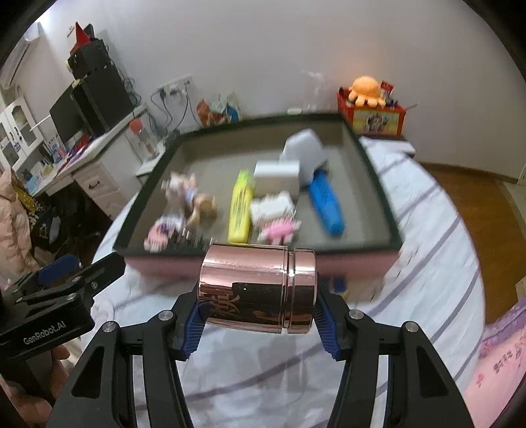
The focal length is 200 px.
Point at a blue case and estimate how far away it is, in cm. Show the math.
Location: (327, 204)
Edge pixels: (313, 209), (337, 199)
Span in pixels = sqrt((337 - 313)^2 + (209 - 199)^2) = 26 px
True span ≈ 2.9 cm
Distance = focal length * true span / span in pixels = 200 * 2.9 / 26 = 22.3 cm
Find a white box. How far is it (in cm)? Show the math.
Location: (276, 181)
Edge pixels: (252, 179), (299, 180)
Span in pixels = sqrt((299 - 252)^2 + (180 - 179)^2) = 47 px
True span ≈ 5.3 cm
Distance = focal length * true span / span in pixels = 200 * 5.3 / 47 = 22.6 cm
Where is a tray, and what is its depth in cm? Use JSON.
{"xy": [362, 263], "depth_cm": 15.3}
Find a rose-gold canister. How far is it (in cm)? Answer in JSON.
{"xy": [258, 290], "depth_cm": 8.2}
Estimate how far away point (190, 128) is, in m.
1.141
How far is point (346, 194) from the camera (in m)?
0.235
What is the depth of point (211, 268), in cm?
8.7
